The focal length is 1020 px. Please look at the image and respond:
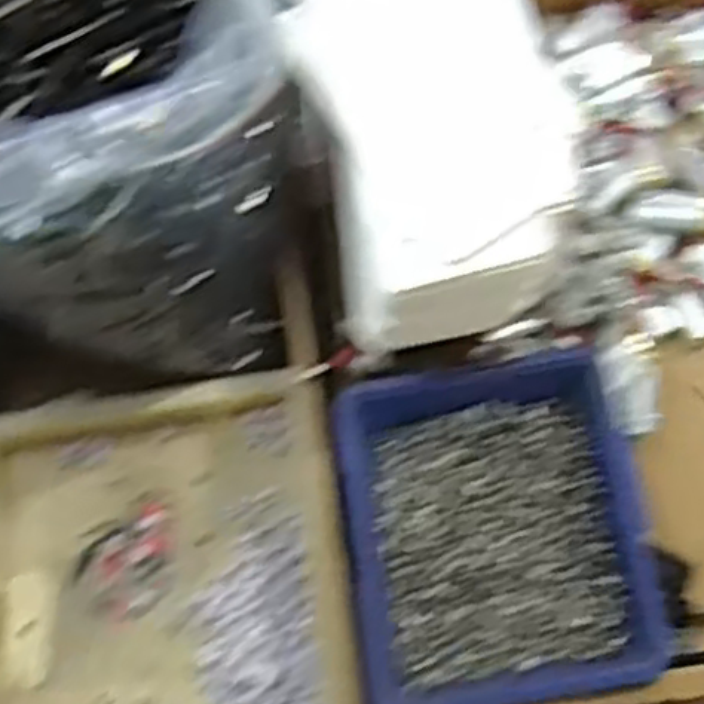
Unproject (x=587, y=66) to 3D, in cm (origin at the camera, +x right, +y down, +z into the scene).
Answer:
(12.6, -15.3, 52.6)

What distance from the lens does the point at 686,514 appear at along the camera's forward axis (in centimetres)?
48.4

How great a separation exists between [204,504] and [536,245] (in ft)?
0.709

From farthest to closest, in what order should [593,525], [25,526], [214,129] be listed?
[25,526], [593,525], [214,129]

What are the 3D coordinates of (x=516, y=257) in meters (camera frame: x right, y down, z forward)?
(0.067, -0.039, 0.412)

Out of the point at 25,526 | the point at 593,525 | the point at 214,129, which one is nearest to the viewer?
the point at 214,129

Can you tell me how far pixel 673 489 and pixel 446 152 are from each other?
19.8cm

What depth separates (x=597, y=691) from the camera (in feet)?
1.390

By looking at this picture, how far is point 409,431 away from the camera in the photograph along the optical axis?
47.9 cm

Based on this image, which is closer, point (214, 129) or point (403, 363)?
point (214, 129)

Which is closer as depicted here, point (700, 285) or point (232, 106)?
point (232, 106)

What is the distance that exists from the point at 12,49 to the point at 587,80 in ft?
0.950

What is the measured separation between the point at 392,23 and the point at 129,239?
0.503 feet

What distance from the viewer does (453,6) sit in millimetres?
459

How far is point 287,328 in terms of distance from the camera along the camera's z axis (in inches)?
19.42

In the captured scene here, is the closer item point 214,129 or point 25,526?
point 214,129

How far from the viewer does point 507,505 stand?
1.544ft

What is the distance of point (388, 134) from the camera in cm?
43.9

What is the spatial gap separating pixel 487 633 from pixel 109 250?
0.758ft

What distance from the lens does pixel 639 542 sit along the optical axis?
43.4 centimetres

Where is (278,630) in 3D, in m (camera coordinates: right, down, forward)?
(-0.032, 0.126, 0.489)

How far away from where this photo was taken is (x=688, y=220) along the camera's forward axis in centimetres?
49.8

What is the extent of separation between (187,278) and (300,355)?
0.208 feet
